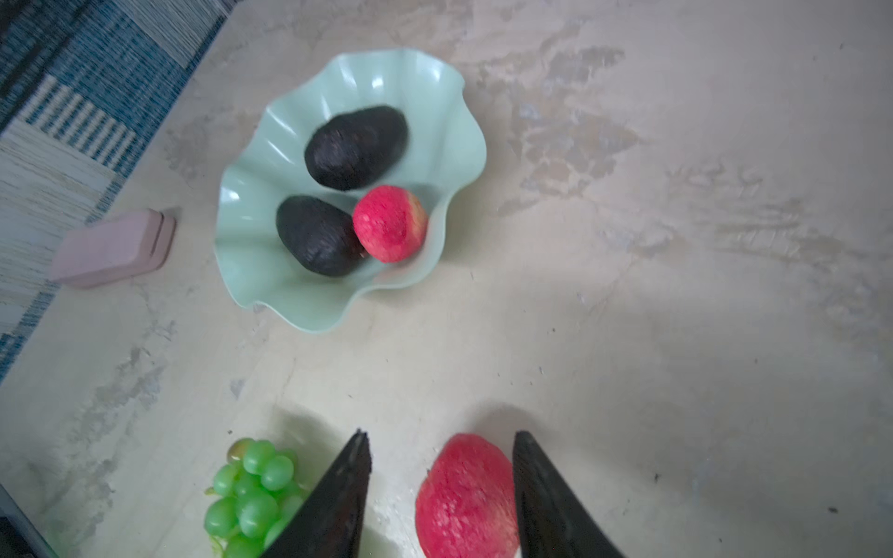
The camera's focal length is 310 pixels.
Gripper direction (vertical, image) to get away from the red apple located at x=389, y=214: down.
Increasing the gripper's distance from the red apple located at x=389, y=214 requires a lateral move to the right.
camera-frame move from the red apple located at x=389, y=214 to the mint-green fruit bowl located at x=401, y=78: 0.003 m to the right, 0.117 m up and 0.047 m forward
